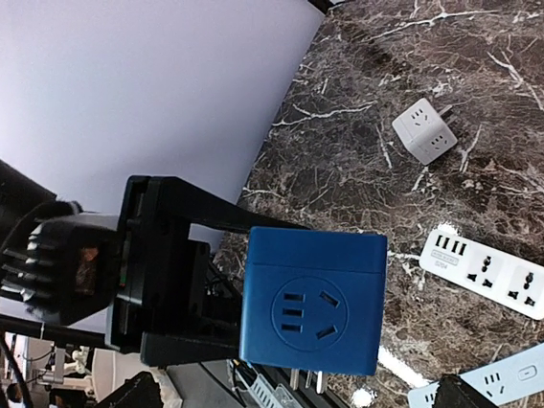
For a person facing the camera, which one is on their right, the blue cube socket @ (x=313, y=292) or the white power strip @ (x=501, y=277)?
the blue cube socket

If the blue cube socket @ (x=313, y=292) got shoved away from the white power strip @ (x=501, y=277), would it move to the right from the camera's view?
no

